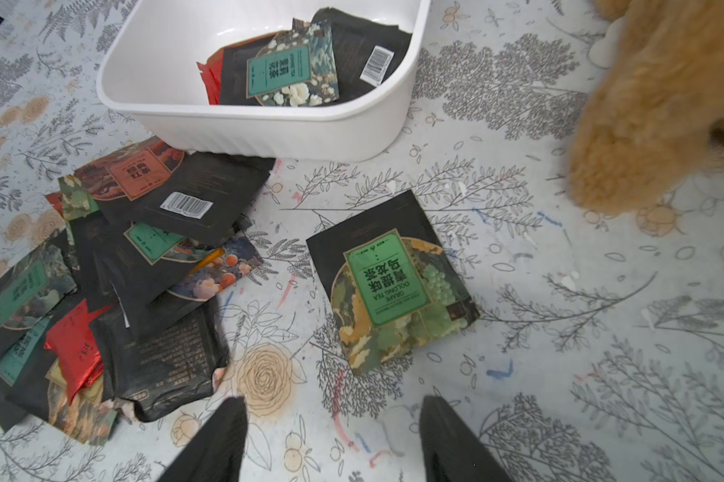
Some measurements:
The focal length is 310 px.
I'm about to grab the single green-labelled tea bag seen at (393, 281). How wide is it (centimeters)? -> approx. 7.6 centimeters
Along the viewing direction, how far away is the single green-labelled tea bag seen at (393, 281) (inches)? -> approx. 7.4 inches
